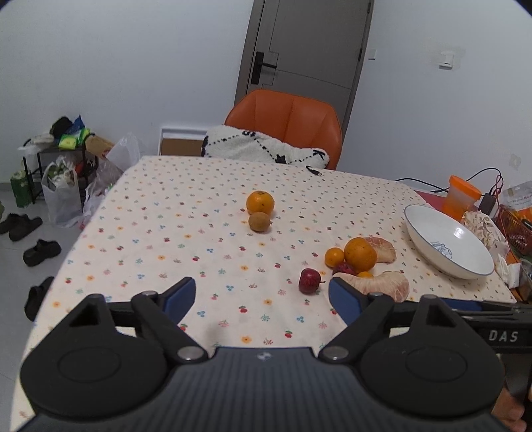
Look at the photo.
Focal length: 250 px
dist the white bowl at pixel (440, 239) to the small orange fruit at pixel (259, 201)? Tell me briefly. About 13 in apart.
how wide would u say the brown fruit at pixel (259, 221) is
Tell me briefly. Something like 1 in.
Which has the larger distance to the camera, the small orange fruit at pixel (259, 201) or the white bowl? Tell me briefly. The white bowl is further.
